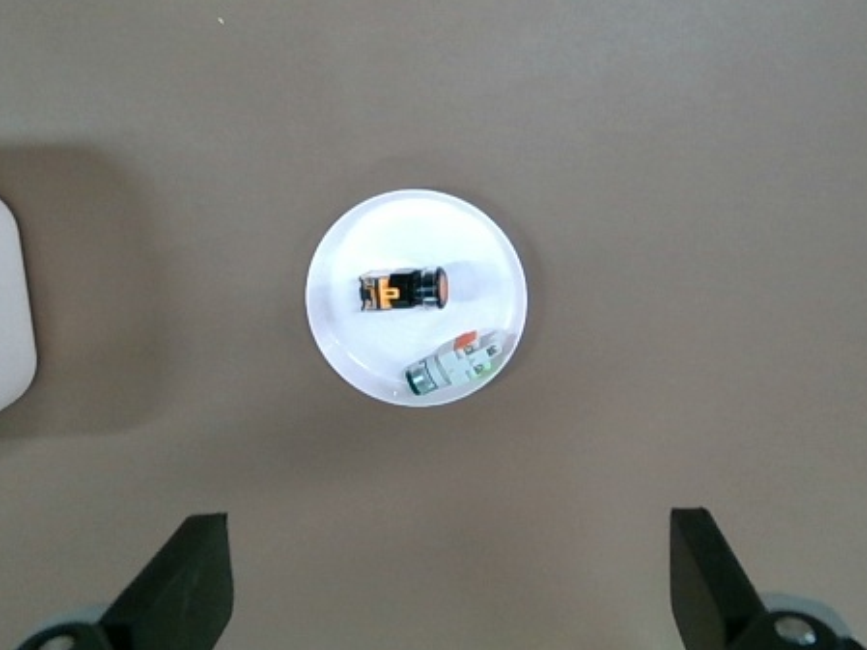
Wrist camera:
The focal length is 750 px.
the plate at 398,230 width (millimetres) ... 185
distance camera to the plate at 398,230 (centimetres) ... 63
